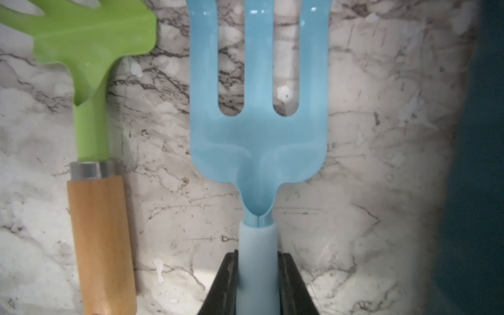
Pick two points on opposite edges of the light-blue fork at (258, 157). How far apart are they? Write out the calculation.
Actual span ≈ 6.6 cm
Opposite edges: (192, 157), (325, 157)
Apparent span = 325 − 192 = 133 px
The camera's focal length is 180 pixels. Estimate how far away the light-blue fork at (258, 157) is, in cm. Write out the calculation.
Distance from the camera = focal length × actual span / apparent span = 180 × 6.6 / 133 = 8.9 cm
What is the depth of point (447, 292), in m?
0.09
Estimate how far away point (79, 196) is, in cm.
8.7
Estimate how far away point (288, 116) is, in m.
0.08
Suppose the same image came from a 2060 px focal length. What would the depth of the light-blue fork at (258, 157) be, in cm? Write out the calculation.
Distance from the camera = focal length × actual span / apparent span = 2060 × 6.6 / 133 = 102.2 cm
